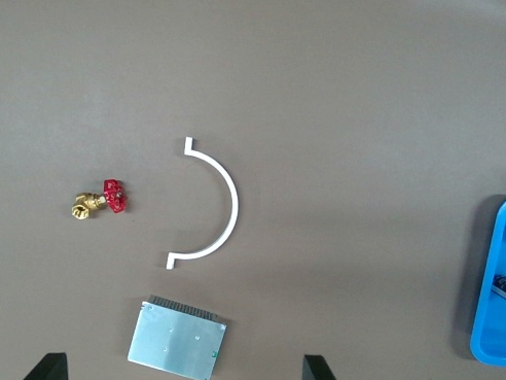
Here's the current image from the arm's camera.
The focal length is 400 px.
Should a planner that only sees the right half of the picture be able to grasp the red valve?
(1) no
(2) yes
-> (1)
If you stood in front of the camera, facing it, which way, left or right, would you turn your head to look straight at the red valve?
(1) right
(2) left
-> (1)
